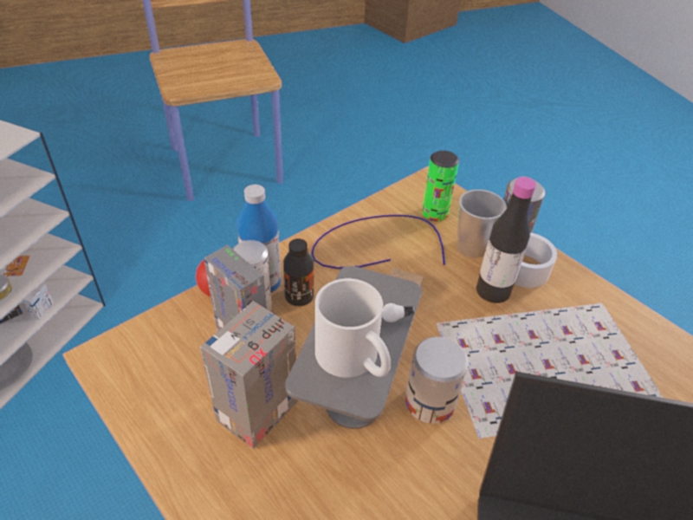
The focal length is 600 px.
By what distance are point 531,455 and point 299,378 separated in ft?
0.952

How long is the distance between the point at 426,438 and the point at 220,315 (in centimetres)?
34.1

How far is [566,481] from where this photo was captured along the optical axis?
0.722m

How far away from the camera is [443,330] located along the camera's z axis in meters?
0.971

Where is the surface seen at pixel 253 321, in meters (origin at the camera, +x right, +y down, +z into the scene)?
(-0.117, 0.077, 0.752)

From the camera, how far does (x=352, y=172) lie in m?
2.630

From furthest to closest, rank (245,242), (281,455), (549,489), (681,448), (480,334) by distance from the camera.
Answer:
(480,334) → (245,242) → (281,455) → (549,489) → (681,448)

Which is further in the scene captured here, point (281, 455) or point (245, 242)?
point (245, 242)

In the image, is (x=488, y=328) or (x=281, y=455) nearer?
(x=281, y=455)

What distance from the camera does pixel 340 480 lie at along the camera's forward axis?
0.784 metres

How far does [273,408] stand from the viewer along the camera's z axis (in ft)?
2.640

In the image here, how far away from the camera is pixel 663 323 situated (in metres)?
0.999

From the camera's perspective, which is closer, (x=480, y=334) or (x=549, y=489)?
(x=549, y=489)

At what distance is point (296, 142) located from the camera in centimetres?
278.5

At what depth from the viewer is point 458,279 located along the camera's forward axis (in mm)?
1056

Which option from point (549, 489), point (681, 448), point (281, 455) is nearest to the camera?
point (681, 448)

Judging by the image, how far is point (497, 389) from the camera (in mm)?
894

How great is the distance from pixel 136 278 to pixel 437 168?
1.407 meters

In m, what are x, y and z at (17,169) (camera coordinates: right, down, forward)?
(-0.915, -0.252, 1.669)

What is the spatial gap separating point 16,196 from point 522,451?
1.447 meters

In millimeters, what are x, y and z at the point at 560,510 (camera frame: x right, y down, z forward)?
(269, 313, 751)

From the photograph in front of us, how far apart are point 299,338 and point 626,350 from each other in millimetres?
522

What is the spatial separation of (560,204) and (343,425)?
1973mm
